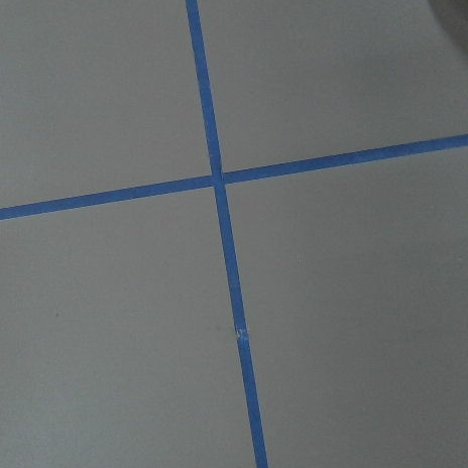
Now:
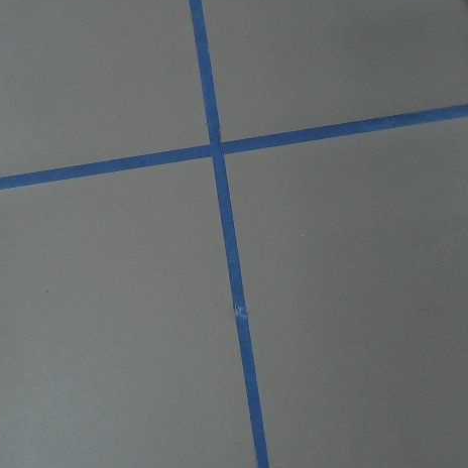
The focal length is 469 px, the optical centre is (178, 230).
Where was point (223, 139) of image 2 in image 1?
[224, 170]
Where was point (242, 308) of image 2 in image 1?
[243, 330]
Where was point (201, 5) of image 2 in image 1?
[202, 45]
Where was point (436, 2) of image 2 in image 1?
[423, 42]
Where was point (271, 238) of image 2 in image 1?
[271, 263]
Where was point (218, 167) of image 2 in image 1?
[219, 197]
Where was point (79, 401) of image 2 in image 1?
[87, 420]
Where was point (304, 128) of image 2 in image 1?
[300, 159]
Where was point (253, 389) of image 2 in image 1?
[254, 409]
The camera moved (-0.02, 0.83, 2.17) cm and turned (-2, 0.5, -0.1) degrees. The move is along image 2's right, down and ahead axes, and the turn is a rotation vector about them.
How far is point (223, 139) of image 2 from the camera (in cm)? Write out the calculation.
Match in image 1: (224, 170)
Lens distortion: small
Without the rotation = (224, 170) rotated by (2, -0.5, 0.1) degrees = (220, 153)
Disparity in y = 153 − 139 = 14 px
Pixels from centre = 153 − 230 = -77 px
Depth = (focal length × move down − pixels from centre × move ahead) ÷ disparity = (469 × 0.83 − (-77) × 2.17) ÷ 14 = (389.27 − (-167.09)) ÷ 14 = 556.36 ÷ 14 = 39.7 cm
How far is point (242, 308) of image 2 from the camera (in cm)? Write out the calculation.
Match in image 1: (243, 330)
Lens distortion: small
Without the rotation = (243, 330) rotated by (2, -0.5, 0.1) degrees = (238, 313)
Disparity in y = 313 − 308 = 5 px, too small to triangulate
Depth by eye ≈ 39.3 cm
